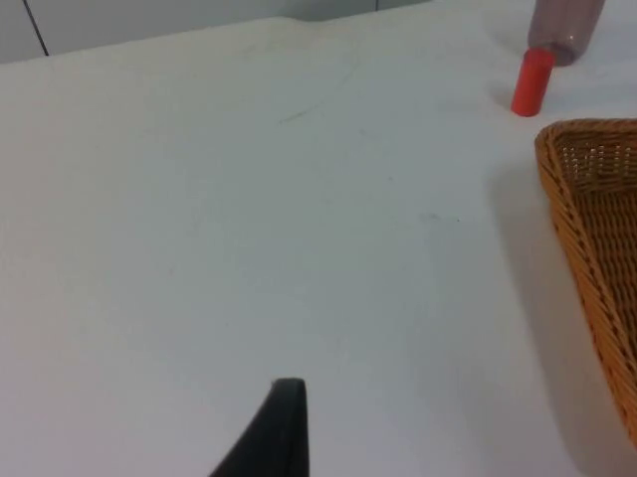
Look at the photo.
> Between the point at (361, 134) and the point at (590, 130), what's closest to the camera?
The point at (590, 130).
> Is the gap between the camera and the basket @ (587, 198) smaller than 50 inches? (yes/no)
Yes.
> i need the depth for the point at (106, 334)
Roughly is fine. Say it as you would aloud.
Eighteen inches.
